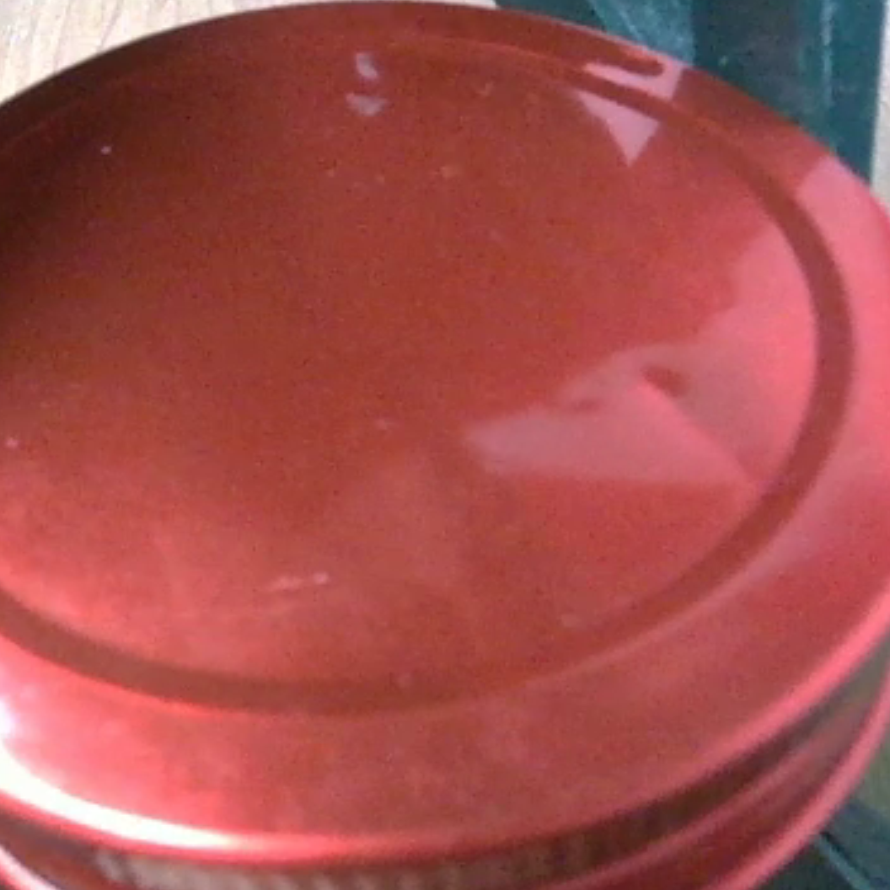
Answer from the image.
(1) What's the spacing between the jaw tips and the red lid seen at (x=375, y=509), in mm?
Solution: roughly 57 mm
